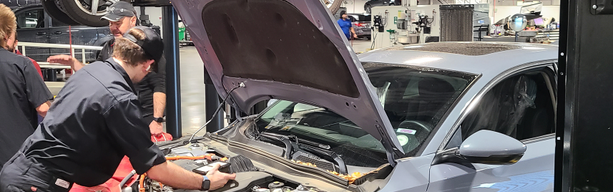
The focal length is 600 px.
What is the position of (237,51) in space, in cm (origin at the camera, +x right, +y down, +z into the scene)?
(-32, -21, 282)

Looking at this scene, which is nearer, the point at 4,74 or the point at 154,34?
the point at 154,34

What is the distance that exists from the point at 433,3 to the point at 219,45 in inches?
1334

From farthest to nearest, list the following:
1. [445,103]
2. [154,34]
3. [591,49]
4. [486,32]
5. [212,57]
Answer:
[486,32] > [212,57] > [445,103] > [154,34] > [591,49]

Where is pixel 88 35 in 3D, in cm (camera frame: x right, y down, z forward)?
(-424, -118, 1165)

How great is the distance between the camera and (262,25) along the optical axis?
245cm

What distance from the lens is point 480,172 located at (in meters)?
2.39

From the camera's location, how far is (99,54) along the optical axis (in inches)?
164

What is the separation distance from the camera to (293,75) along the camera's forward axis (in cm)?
260

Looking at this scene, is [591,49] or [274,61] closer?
[591,49]

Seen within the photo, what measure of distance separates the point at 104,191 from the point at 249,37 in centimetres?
89

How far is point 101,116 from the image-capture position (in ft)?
6.42

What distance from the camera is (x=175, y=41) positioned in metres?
5.68

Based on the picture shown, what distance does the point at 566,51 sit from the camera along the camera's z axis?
5.95ft

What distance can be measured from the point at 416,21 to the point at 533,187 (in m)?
13.0

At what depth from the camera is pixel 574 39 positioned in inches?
69.3

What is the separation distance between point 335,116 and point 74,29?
9751 mm

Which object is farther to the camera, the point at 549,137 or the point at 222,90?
the point at 222,90

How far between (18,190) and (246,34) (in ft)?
3.63

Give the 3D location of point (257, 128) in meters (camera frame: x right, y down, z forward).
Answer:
(-0.25, 0.17, 3.11)

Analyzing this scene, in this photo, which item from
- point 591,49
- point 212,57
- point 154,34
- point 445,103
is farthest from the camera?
point 212,57

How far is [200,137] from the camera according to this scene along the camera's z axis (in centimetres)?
327

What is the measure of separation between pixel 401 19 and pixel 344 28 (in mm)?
3271
